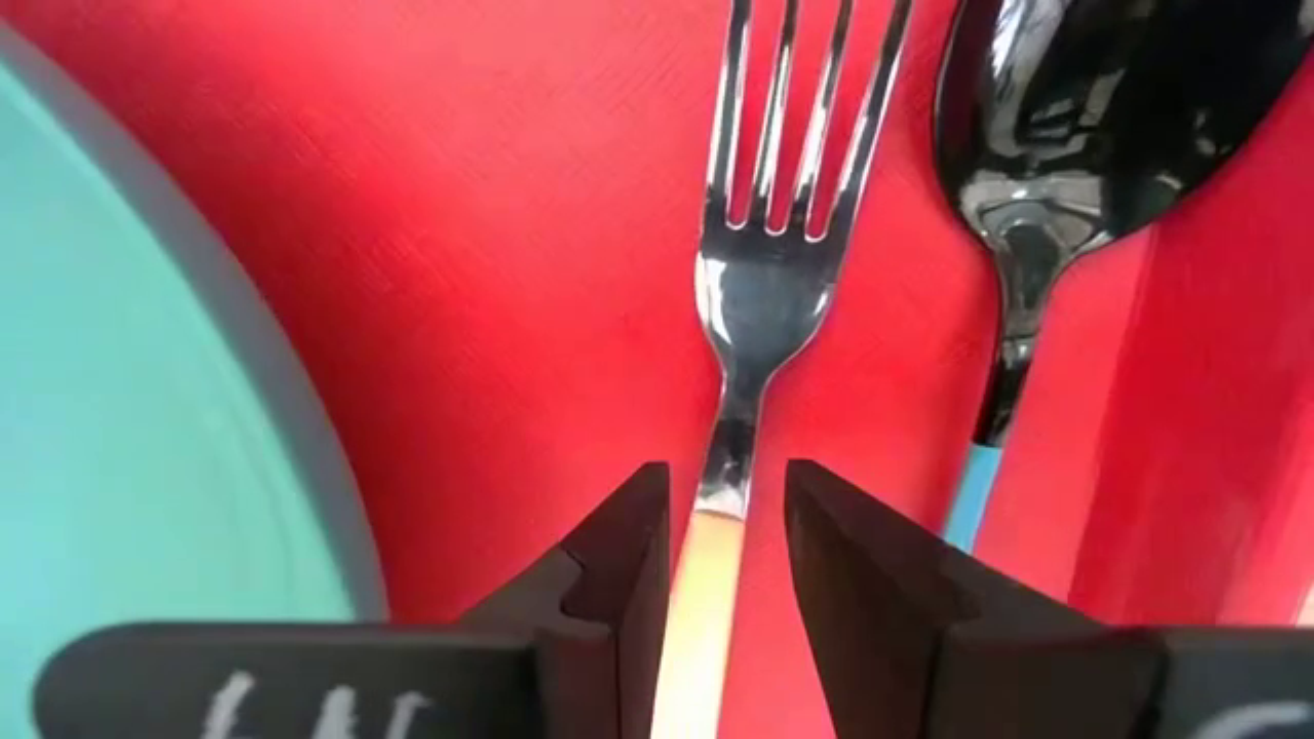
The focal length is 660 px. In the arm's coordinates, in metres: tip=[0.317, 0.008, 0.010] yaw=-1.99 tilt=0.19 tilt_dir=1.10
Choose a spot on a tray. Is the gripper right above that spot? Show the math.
Tray: pixel (473, 267)
Where the gripper would land: (723, 484)
Gap right in the picture ≈ -0.046 m
Gap up in the picture ≈ 0.032 m
Picture right, in the arm's axes = (cos(yaw), sin(yaw)) = (cos(-1.99), sin(-1.99)) = (-0.407, -0.913)
Picture up, in the arm's axes = (-sin(yaw), cos(yaw)) = (0.913, -0.407)
Move = gap right × picture right + gap up × picture up = -0.046 × (-0.407, -0.913) + 0.032 × (0.913, -0.407) = (0.048, 0.029) m
Goal = tip + move = (0.317, 0.008) + (0.048, 0.029) = (0.365, 0.037) m
Distance to move = √(0.048² + 0.029²) = 0.056 m
Lined up (within 0.02 m)? 0.056 ≥ 0.02, so no
